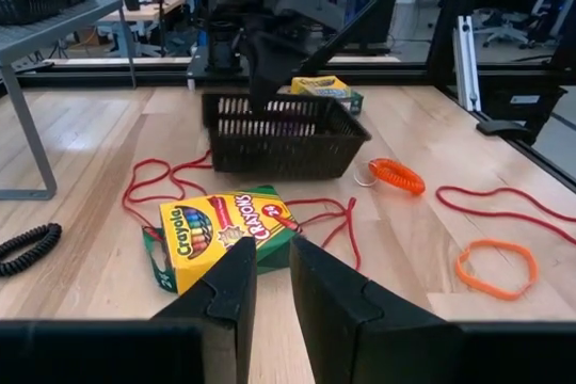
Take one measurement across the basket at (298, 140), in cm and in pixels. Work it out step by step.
Physical span: about 14.3 cm
Edge pixels: (210, 136), (370, 136)
Span in pixels = 370 - 210 = 160 px
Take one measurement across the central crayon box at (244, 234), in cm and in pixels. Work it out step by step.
Physical span: about 9.7 cm
Edge pixels: (165, 250), (297, 225)
Span in pixels = sqrt((297 - 165)^2 + (250 - 225)^2) = 134 px
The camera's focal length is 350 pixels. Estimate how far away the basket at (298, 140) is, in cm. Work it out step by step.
Depth = focal length * physical span / span in pixels = 350 * 14.3 / 160 = 31.3 cm
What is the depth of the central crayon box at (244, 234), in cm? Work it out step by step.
Depth = focal length * physical span / span in pixels = 350 * 9.7 / 134 = 25.3 cm
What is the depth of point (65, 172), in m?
0.371
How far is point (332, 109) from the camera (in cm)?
37.9
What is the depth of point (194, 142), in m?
0.424
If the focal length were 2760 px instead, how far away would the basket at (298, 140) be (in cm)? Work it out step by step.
Depth = focal length * physical span / span in pixels = 2760 * 14.3 / 160 = 246.7 cm
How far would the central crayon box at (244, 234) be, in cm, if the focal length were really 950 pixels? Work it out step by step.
Depth = focal length * physical span / span in pixels = 950 * 9.7 / 134 = 68.8 cm
